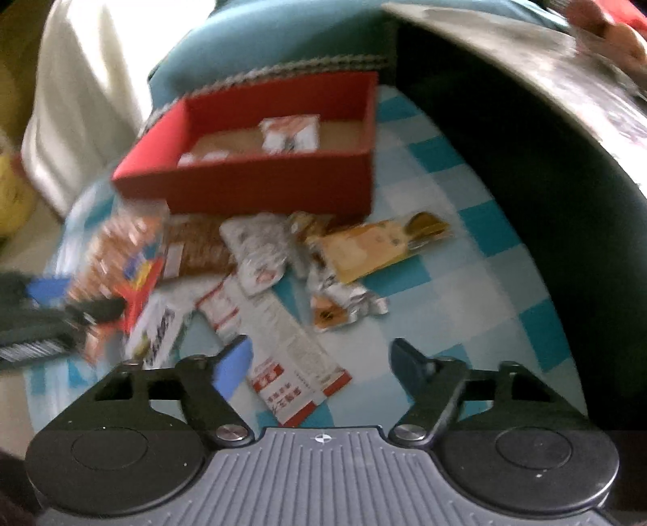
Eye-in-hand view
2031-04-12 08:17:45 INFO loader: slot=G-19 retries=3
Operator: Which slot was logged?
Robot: The logged slot was G-19.
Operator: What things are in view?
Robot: In view are an open red box, assorted small packets, a blue-and-white checked cloth, a teal padded surface, white fabric, a dark curved object and a black and grey gripper.
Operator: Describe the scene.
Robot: A gripper with two black fingers reaches over a blue-and-white checked cloth with several small packets scattered on it. Behind the packets is an open red box with a few items inside. A teal padded surface and white fabric are in the background, and a dark curved object is on the right.
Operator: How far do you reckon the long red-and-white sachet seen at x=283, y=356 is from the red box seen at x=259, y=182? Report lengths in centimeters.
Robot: approx. 14.5 cm
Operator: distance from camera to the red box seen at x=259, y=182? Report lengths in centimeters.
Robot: approx. 24.7 cm
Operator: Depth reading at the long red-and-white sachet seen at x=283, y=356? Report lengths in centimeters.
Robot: approx. 21.4 cm
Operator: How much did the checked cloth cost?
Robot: The photo can't show what the checked cloth cost.
